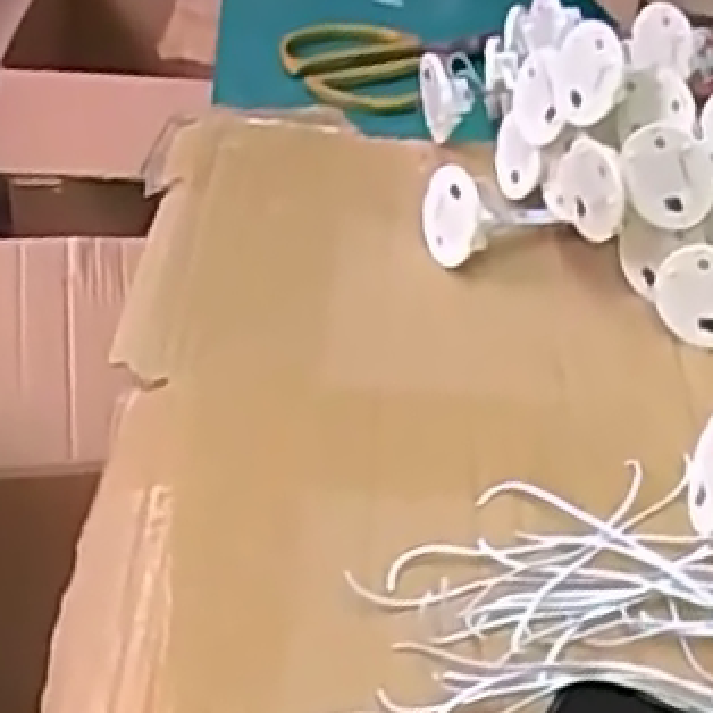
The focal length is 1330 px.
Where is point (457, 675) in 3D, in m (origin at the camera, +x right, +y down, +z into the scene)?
(0.027, 0.084, 0.354)

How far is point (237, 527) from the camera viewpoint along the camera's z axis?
41.1 centimetres

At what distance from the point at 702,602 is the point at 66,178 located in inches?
56.22

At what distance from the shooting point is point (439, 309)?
1.664ft

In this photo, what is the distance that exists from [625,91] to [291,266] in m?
0.145

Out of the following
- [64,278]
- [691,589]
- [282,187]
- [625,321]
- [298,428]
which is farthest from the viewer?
[64,278]

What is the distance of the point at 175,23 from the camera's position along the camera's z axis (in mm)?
1902

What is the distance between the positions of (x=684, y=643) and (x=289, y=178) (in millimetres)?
279

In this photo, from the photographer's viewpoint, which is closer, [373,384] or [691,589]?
[691,589]

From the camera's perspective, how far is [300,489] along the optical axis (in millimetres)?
419

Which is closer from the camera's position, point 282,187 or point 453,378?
point 453,378

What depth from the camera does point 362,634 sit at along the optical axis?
0.372 metres

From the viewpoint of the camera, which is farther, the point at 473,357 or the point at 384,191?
the point at 384,191

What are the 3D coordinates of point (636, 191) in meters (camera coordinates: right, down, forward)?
(0.104, -0.061, 0.485)

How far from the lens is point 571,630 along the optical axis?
0.366 metres

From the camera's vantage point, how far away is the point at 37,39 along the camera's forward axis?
1841 millimetres

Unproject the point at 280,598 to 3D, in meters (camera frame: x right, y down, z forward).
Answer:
(-0.021, 0.068, 0.384)

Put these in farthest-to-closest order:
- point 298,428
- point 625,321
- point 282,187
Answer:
point 282,187, point 625,321, point 298,428

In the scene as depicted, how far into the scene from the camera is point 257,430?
449mm

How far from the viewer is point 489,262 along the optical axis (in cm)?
52.9

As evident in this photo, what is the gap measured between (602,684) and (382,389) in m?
0.159

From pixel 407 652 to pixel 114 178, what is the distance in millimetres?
1420

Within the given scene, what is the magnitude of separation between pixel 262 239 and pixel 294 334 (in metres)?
0.056
